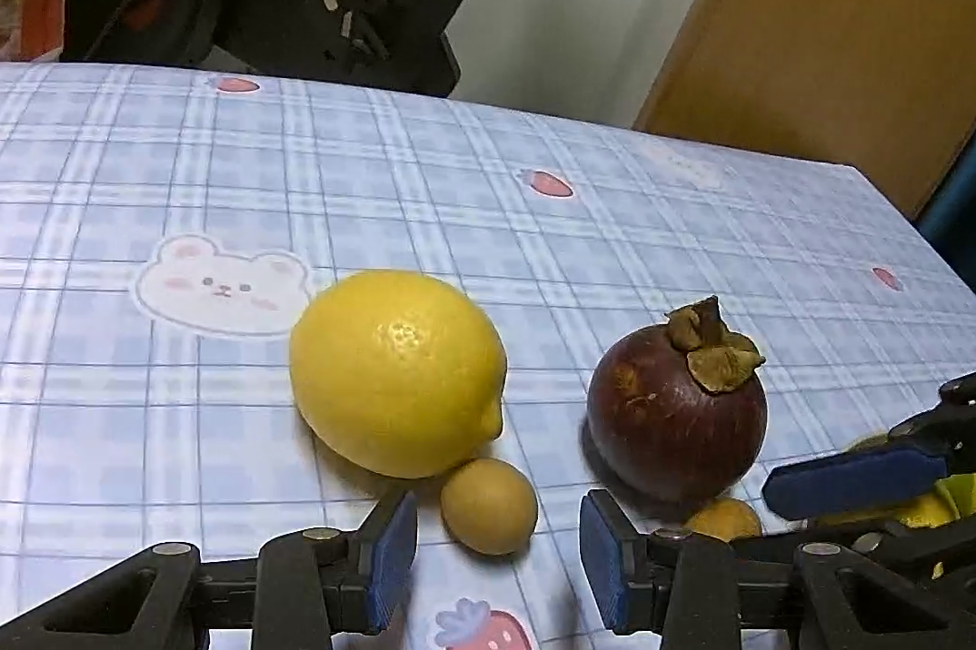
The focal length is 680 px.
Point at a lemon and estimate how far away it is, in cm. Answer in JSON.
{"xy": [398, 372], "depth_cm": 15.1}
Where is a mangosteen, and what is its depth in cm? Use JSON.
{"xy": [675, 405], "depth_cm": 17.7}
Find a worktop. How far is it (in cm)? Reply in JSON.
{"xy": [53, 164], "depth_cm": 22.3}
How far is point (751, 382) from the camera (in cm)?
18.4
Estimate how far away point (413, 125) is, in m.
0.328
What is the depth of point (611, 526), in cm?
11.4
